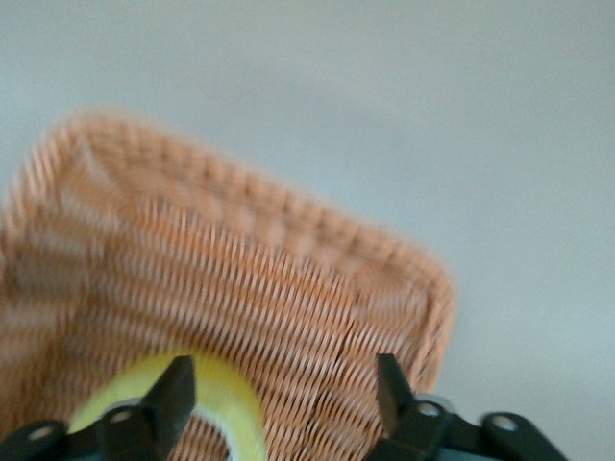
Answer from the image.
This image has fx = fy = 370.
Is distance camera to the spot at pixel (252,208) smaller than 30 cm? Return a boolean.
true
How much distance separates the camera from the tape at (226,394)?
21.7 cm
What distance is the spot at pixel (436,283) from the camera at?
20.8 cm
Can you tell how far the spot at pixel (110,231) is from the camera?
23.5 cm
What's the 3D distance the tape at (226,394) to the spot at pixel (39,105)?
21.5 cm
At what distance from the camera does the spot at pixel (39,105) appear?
23.4 cm
